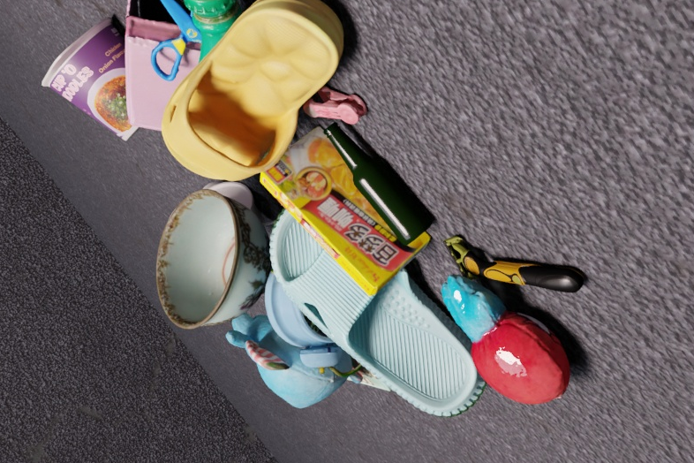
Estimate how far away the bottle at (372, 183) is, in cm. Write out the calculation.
Opposite edges: (329, 124), (420, 234)
True span ≈ 12.4 cm
Span in pixels = sqrt((420 - 329)^2 + (234 - 124)^2) = 143 px
Focal length ≈ 810 px
Distance from the camera = focal length * true span / span in pixels = 810 * 12.4 / 143 = 70.2 cm
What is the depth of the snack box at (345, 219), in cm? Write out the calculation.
Opposite edges: (291, 144), (408, 263)
True span ≈ 15.2 cm
Span in pixels = sqrt((408 - 291)^2 + (263 - 144)^2) = 167 px
Distance from the camera = focal length * true span / span in pixels = 810 * 15.2 / 167 = 73.7 cm
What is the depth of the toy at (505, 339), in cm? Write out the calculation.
Opposite edges: (441, 294), (570, 377)
True span ≈ 12.8 cm
Span in pixels = sqrt((570 - 441)^2 + (377 - 294)^2) = 153 px
Distance from the camera = focal length * true span / span in pixels = 810 * 12.8 / 153 = 67.8 cm
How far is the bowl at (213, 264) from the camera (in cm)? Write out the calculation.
Opposite edges: (219, 182), (219, 323)
True span ≈ 16.4 cm
Span in pixels = 323 - 182 = 141 px
Distance from the camera = focal length * true span / span in pixels = 810 * 16.4 / 141 = 94.2 cm
